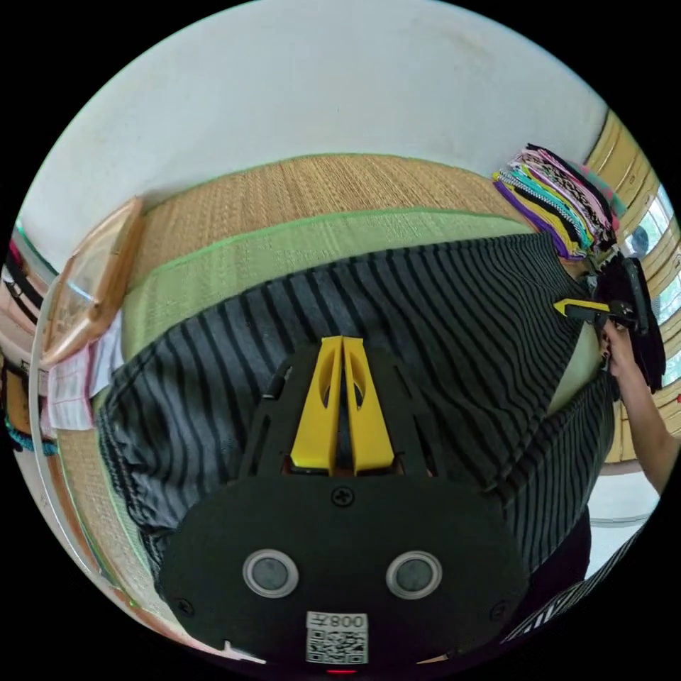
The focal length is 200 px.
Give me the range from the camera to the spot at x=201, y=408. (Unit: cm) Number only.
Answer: 17.2
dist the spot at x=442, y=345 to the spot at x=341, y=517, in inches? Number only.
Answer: 8.7
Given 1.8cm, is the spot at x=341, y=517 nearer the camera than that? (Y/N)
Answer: N
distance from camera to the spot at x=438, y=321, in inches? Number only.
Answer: 9.1
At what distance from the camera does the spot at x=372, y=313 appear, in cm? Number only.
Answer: 22.3
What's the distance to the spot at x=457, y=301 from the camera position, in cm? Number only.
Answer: 24.7
